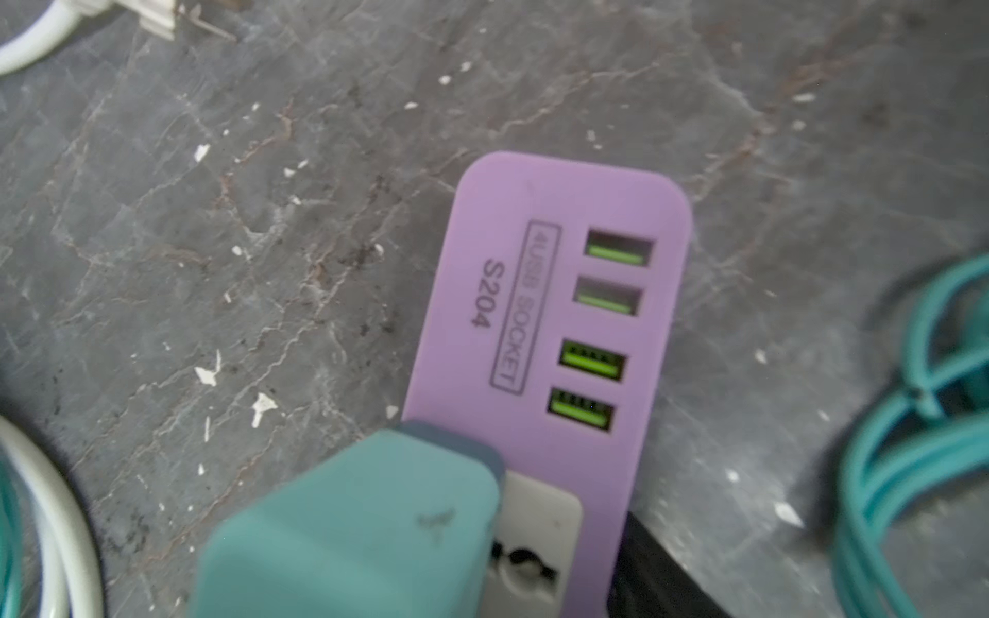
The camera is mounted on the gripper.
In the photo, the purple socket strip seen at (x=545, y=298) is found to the right of the gripper.
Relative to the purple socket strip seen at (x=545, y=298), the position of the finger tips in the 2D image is lower.
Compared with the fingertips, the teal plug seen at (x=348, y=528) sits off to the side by 17 mm left.
